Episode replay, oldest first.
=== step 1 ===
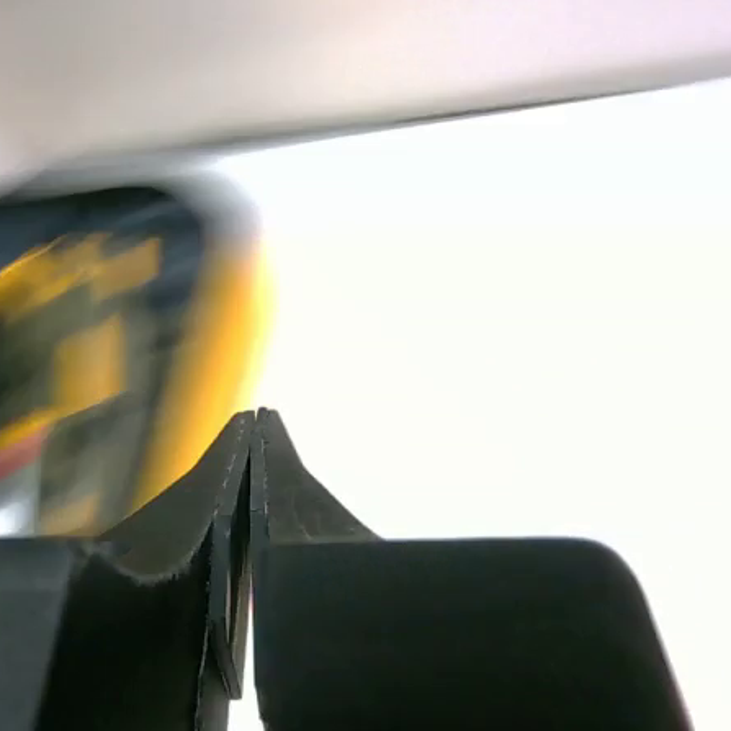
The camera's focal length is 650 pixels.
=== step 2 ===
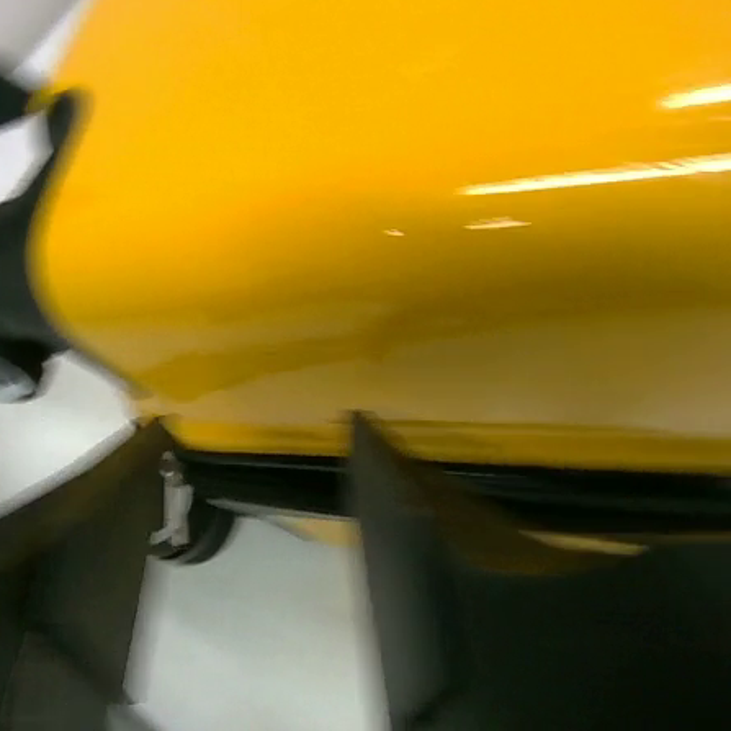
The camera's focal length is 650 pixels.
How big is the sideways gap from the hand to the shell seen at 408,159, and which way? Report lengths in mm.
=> right by 28
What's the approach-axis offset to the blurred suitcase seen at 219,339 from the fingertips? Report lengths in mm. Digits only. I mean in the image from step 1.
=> 241
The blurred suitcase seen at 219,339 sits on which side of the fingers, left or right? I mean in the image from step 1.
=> left
